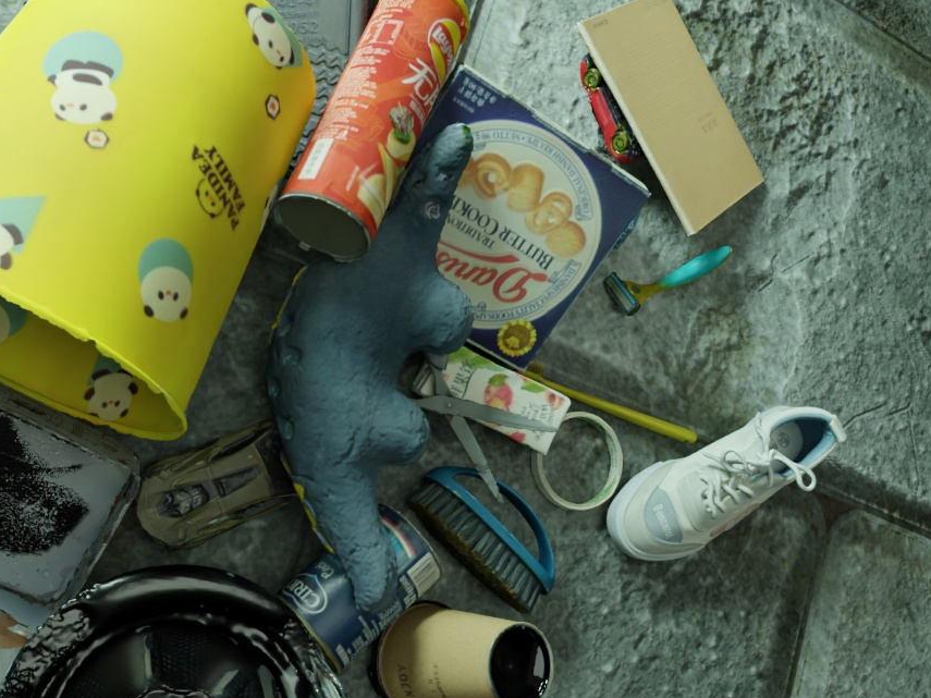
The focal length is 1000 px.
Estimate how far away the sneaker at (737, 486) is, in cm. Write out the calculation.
Opposite edges: (612, 539), (841, 424)
Real size across the view ≈ 22.8 cm
Size in pixels = √((841 − 612)² + (539 − 424)²) = 256 px
Distance from the camera = focal length × real size ÷ size in pixels = 1000 × 22.8 ÷ 256 = 89.1 cm
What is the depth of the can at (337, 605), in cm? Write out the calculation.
Opposite edges: (307, 630), (423, 534)
Real size across the view ≈ 11.3 cm
Size in pixels = √((423 − 307)² + (630 − 534)²) = 151 px
Distance from the camera = focal length × real size ÷ size in pixels = 1000 × 11.3 ÷ 151 = 74.8 cm
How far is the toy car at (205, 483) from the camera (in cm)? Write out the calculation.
Opposite edges: (137, 518), (282, 462)
Real size across the view ≈ 11.5 cm
Size in pixels = √((282 − 137)² + (518 − 462)²) = 155 px
Distance from the camera = focal length × real size ÷ size in pixels = 1000 × 11.5 ÷ 155 = 74.2 cm
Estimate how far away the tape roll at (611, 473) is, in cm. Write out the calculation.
Opposite edges: (577, 411), (577, 511)
Real size across the view ≈ 8.7 cm
Size in pixels = 511 − 411 = 100 px
Distance from the camera = focal length × real size ÷ size in pixels = 1000 × 8.7 ÷ 100 = 87.0 cm
